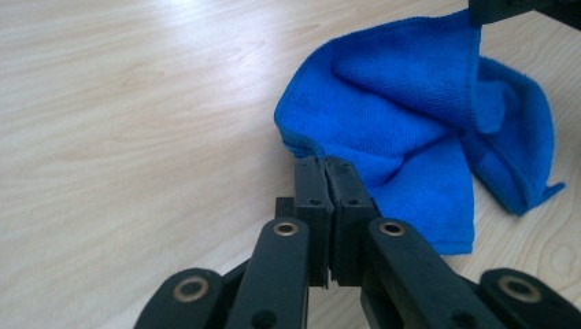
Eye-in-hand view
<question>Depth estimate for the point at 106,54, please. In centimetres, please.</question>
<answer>I'd say 25 centimetres.</answer>
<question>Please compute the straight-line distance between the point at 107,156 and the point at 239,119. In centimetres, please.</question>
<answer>Looks like 9 centimetres.</answer>
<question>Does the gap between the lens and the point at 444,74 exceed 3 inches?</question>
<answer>Yes.</answer>
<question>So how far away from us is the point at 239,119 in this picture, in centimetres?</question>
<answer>About 22 centimetres.</answer>
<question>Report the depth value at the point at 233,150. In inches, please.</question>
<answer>I'd estimate 8 inches.</answer>
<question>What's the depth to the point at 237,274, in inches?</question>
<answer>Looks like 3 inches.</answer>
